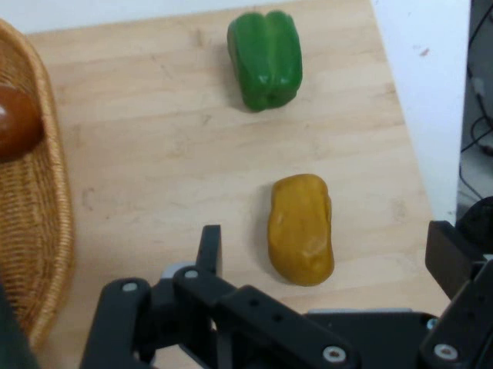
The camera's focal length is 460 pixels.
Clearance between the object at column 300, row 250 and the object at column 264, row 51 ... 0.084 metres
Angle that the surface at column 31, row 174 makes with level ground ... 13°
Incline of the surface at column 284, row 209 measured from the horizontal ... 16°
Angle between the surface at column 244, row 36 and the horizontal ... 15°
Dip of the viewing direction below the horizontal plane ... 68°
